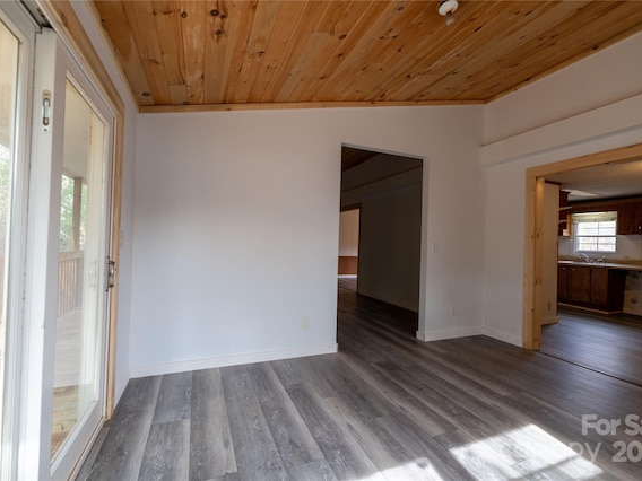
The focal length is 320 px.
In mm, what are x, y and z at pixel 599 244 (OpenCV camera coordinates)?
(5797, 82, 6324)

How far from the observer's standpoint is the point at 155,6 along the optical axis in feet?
5.42

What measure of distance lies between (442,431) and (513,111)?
11.8 ft

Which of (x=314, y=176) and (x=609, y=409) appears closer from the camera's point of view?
(x=609, y=409)

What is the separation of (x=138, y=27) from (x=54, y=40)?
0.64 m

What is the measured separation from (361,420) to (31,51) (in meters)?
2.51

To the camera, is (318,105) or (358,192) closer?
(318,105)

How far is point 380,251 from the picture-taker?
21.9ft

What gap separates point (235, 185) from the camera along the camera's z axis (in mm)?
3061

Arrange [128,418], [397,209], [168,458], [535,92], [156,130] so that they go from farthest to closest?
[397,209] > [535,92] > [156,130] > [128,418] > [168,458]

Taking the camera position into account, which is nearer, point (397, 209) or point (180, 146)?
point (180, 146)

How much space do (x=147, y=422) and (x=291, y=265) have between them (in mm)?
1674

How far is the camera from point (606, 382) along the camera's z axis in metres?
2.67

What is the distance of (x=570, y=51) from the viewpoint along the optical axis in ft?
9.40

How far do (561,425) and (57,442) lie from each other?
2877 millimetres

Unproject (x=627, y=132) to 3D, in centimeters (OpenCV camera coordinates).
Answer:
(270, -95, 266)

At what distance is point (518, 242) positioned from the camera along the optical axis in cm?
367

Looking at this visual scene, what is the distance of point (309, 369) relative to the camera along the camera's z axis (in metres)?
2.96

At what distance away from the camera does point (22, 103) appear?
1.22 meters

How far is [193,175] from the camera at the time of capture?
2944mm

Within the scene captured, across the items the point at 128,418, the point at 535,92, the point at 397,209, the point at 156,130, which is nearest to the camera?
the point at 128,418

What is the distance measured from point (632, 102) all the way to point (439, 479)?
326cm

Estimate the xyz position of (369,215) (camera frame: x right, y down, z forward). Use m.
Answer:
(1.10, -0.57, 7.14)
